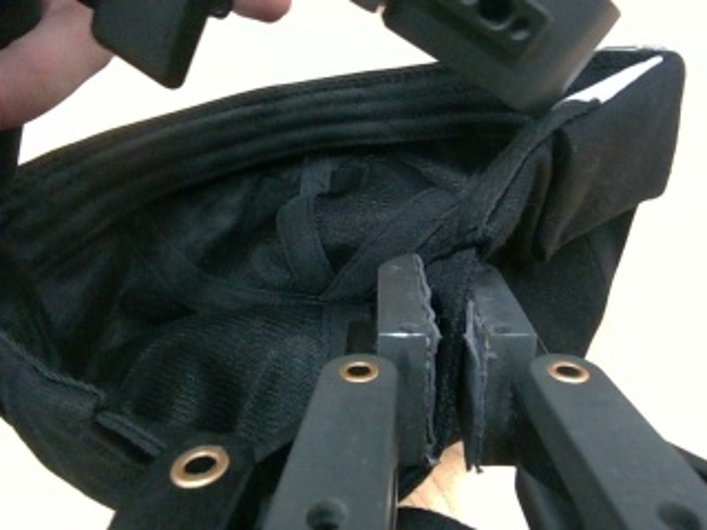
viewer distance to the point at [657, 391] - 15.0 cm
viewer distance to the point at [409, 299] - 8.5 cm
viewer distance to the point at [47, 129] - 30.8 cm
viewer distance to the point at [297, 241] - 18.8 cm
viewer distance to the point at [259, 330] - 16.2 cm
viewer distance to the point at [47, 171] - 17.2 cm
